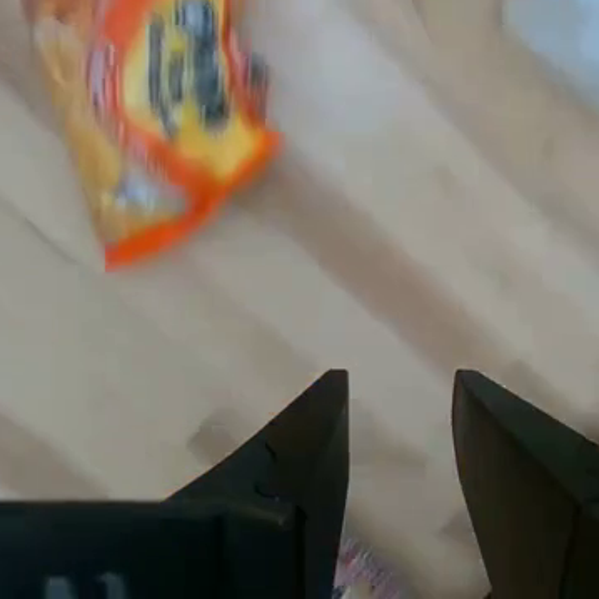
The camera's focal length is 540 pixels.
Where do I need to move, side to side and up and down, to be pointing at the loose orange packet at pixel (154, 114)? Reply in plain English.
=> The offset is 10.2 cm left and 5.1 cm up.
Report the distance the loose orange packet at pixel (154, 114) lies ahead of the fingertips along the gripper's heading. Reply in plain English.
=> Looks like 16.6 cm.
